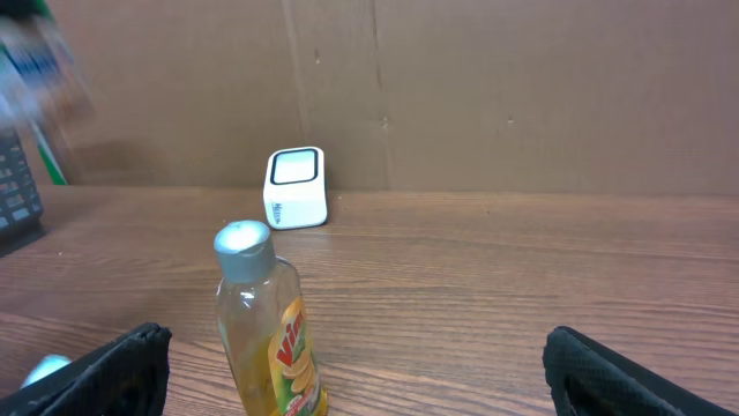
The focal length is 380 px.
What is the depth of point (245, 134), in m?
0.700
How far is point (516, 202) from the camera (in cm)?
56.2
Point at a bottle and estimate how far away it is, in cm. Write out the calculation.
Pixel: (262, 319)
Endpoints: (221, 333), (305, 312)
Size in pixels = √((305 - 221)² + (333 - 312)²) = 87 px
Actual size ≈ 5.0 cm
Depth = focal length × actual size / size in pixels = 380 × 5.0 / 87 = 21.8 cm
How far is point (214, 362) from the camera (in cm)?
33.8
